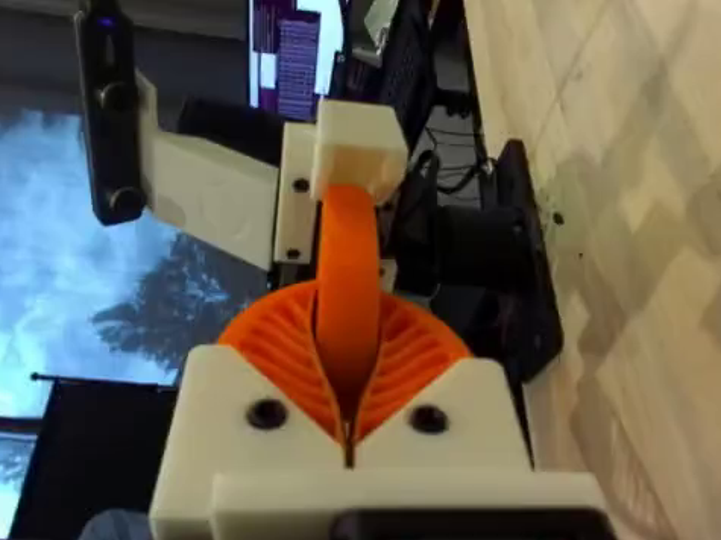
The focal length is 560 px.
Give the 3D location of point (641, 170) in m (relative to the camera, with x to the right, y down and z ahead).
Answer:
(0.153, -0.054, 0.309)

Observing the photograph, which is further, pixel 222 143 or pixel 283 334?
pixel 222 143

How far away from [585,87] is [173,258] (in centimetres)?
226.0

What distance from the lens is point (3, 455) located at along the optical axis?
6.492ft

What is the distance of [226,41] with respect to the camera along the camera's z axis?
125.43 inches

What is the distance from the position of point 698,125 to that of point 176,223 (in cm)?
27.7

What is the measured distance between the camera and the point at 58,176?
2.46 meters

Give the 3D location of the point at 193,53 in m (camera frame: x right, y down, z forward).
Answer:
(-0.953, -1.235, 3.109)

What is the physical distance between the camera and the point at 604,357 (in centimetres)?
32.5

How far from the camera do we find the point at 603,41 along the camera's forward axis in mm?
362

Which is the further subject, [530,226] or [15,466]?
[15,466]

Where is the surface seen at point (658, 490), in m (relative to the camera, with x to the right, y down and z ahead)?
(0.140, 0.104, 0.270)

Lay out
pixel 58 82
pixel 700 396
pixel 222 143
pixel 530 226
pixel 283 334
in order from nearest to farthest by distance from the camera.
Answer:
pixel 283 334 → pixel 700 396 → pixel 222 143 → pixel 530 226 → pixel 58 82

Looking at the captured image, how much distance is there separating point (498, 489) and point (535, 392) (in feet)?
1.11

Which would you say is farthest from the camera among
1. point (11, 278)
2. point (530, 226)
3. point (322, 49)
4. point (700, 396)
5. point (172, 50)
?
point (172, 50)

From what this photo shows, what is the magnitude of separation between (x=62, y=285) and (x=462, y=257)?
226.3 centimetres

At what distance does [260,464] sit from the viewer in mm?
98

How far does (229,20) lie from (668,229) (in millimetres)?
3391

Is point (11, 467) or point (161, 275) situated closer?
point (11, 467)

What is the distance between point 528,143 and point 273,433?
0.41 metres

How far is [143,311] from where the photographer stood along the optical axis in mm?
2282

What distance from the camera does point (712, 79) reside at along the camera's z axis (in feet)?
0.86

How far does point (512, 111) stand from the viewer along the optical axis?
506mm
